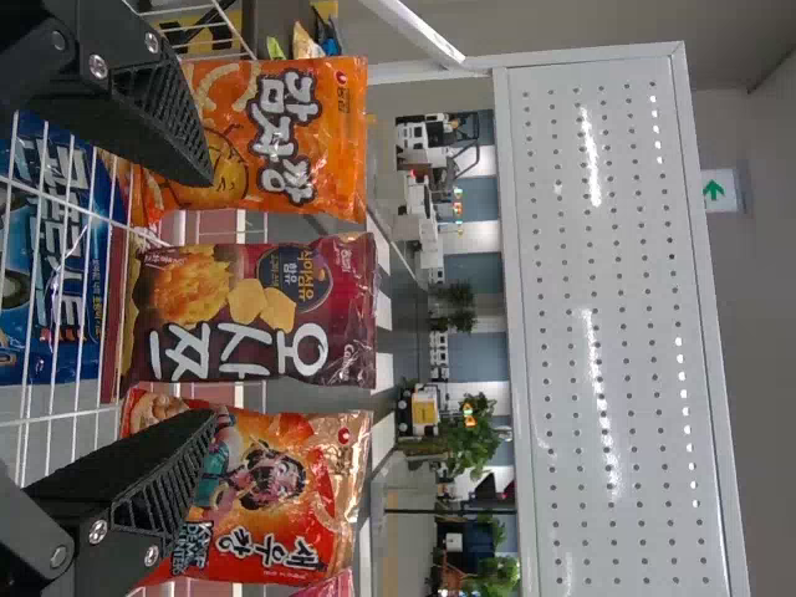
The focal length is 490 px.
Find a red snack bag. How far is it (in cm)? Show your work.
Pixel: (217, 311)
Endpoints: (125, 315), (373, 310)
Span in pixels = sqrt((373 - 125)**2 + (315 - 310)**2) = 248 px
True span ~ 22.0 cm
Depth = focal length * true span / span in pixels = 490 * 22.0 / 248 = 43.5 cm
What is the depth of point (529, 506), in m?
0.444
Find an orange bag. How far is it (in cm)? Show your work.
Pixel: (286, 127)
Endpoints: (242, 62), (244, 208)
Span in pixels = sqrt((244 - 242)**2 + (208 - 62)**2) = 146 px
True span ~ 13.7 cm
Depth = focal length * true span / span in pixels = 490 * 13.7 / 146 = 46.0 cm
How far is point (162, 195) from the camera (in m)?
0.457
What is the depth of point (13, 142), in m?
0.396
